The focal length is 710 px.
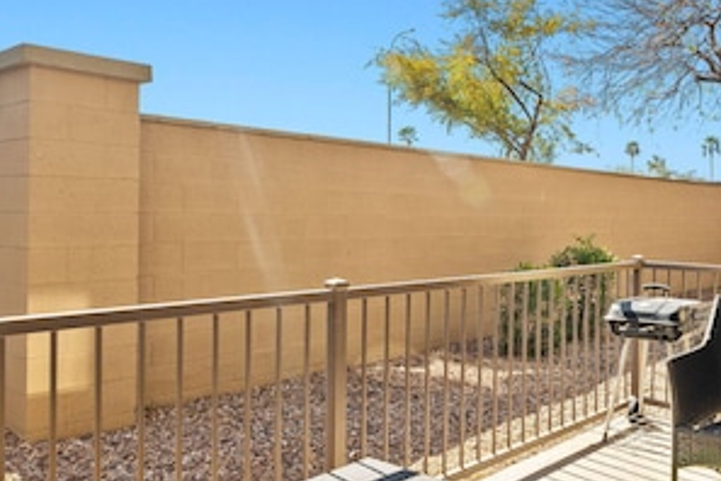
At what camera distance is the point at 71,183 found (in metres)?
4.99

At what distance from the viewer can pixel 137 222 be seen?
533 centimetres

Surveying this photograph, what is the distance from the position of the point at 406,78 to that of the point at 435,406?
11796 millimetres

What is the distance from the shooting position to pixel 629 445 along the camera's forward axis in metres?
3.74

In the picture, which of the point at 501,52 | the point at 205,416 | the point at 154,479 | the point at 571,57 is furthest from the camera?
the point at 501,52

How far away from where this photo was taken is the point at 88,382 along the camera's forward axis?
5173 millimetres

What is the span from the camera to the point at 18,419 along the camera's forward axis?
504cm

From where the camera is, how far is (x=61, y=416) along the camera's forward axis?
5030 millimetres

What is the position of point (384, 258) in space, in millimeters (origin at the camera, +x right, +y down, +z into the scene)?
(285, 180, 7122)

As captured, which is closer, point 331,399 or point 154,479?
point 331,399

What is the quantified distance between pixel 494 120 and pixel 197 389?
1183 centimetres

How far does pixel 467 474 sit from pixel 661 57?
28.1 feet

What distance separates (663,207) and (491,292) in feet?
15.2

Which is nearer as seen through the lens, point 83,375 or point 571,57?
point 83,375

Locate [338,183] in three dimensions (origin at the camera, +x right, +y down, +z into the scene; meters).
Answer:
(-0.15, -0.53, 6.68)

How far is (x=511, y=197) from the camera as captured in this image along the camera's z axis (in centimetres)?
835

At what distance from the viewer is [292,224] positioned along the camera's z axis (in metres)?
6.38

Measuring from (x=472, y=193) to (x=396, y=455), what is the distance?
12.7ft

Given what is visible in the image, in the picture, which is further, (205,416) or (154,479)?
(205,416)

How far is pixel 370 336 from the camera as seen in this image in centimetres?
684

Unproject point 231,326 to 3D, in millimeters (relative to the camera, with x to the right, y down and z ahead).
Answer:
(-977, 693, 6040)

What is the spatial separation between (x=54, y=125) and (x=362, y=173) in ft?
9.04

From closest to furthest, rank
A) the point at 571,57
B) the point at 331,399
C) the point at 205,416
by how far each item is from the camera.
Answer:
1. the point at 331,399
2. the point at 205,416
3. the point at 571,57
